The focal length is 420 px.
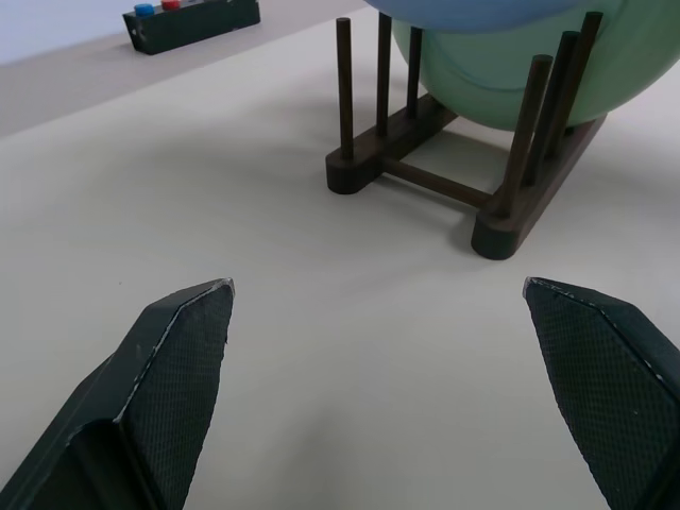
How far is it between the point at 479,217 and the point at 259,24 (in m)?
0.49

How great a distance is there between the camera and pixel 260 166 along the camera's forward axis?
0.29m

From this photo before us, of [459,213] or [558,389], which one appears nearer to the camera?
[558,389]

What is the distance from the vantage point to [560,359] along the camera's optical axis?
8.8cm

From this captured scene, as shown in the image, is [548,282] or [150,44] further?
[150,44]

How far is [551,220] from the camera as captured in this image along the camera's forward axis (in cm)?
23.7

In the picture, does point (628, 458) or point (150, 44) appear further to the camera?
point (150, 44)

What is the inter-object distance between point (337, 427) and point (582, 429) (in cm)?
8.5

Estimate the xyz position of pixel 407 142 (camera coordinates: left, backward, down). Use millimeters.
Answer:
(-46, -290, -79)

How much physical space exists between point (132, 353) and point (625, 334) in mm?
79

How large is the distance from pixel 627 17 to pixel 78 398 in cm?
26.6

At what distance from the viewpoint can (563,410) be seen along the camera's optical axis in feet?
0.29

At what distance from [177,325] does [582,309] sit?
0.07m

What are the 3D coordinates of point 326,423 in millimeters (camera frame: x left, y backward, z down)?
(5, -146, 58)

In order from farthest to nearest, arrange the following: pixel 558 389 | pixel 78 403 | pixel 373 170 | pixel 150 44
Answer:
pixel 150 44
pixel 373 170
pixel 558 389
pixel 78 403

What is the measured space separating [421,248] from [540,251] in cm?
6.1

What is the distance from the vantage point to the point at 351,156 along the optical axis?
0.838 feet

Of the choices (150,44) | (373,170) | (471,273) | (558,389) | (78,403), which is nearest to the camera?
(78,403)

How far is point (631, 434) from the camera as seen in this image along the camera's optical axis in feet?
0.22

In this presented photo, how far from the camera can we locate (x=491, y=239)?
0.21m

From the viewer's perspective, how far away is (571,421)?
0.08 m

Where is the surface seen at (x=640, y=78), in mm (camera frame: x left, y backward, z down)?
(-158, -219, -95)

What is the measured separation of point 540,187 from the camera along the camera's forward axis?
8.96 inches
